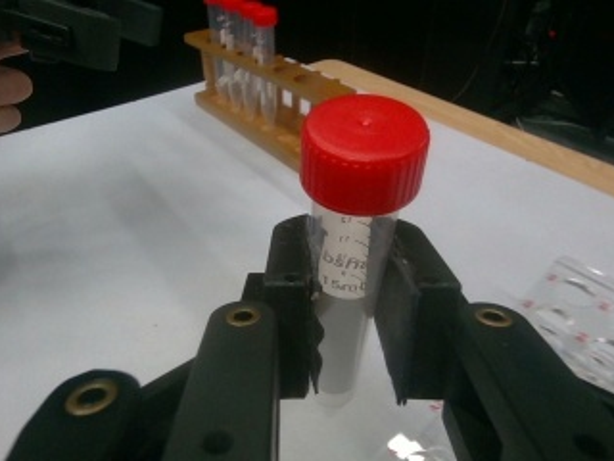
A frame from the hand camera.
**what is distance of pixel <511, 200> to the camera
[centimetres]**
37.1

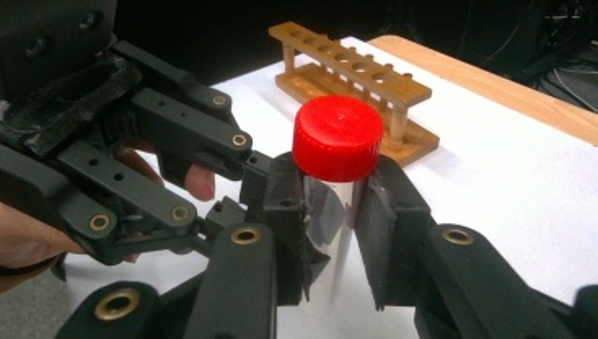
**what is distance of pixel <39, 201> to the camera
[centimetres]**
10.5

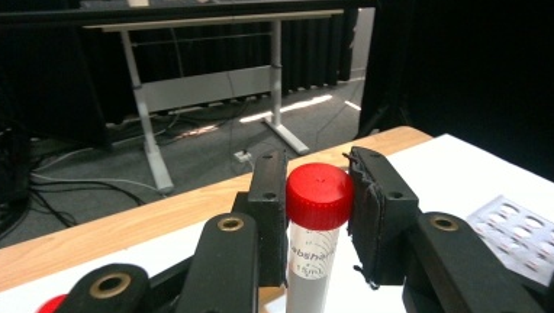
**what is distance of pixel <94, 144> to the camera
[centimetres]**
155.0

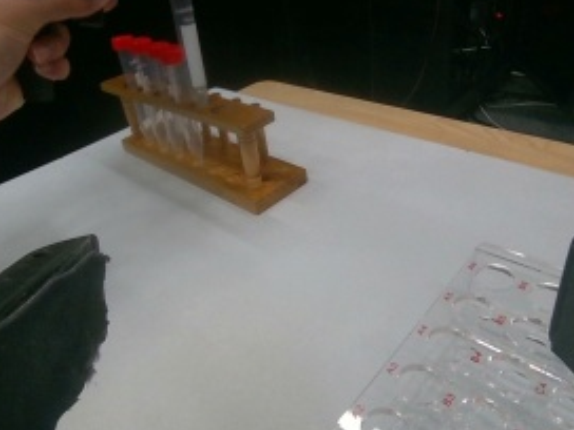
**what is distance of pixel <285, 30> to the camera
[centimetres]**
163.7

